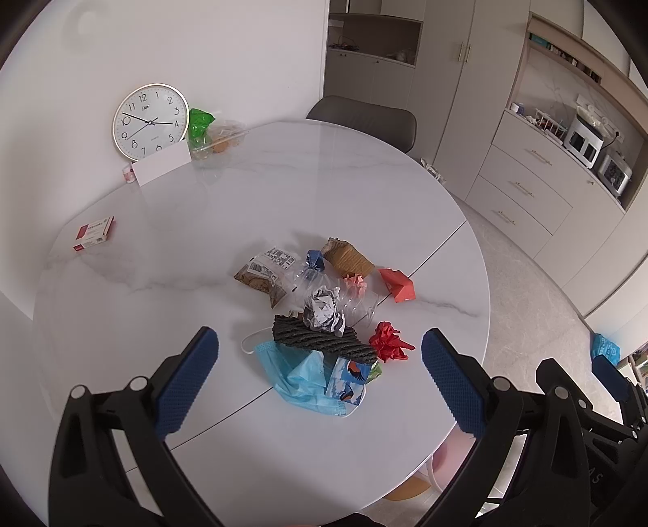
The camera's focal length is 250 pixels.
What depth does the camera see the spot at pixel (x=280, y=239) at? roughly 495 mm
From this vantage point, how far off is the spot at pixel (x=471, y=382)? roughly 69 mm
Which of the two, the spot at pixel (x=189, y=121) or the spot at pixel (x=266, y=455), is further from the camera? the spot at pixel (x=189, y=121)
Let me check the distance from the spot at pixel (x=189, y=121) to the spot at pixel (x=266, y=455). roughly 884 mm
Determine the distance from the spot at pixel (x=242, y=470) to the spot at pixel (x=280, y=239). roughly 416 mm
